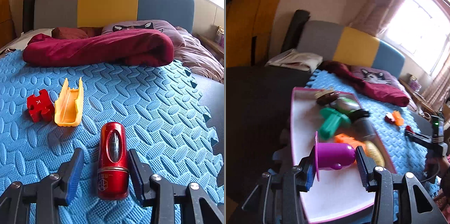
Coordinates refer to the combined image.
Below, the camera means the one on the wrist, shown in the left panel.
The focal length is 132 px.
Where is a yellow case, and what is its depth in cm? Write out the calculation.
Location: (69, 104)
Endpoints: (55, 101), (83, 102)
Apparent span = sqrt((83 - 55)^2 + (102 - 101)^2) = 28 px
Physical span ≈ 3.1 cm
Distance from the camera = focal length * physical span / apparent span = 132 * 3.1 / 28 = 14.6 cm
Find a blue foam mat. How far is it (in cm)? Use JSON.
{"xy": [151, 106], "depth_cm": 17.4}
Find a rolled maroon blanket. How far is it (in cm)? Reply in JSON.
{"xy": [99, 49], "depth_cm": 21.4}
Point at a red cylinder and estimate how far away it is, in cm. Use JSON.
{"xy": [113, 160], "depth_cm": 10.2}
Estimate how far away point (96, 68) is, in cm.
23.2
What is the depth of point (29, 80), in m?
0.213
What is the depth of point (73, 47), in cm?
22.7
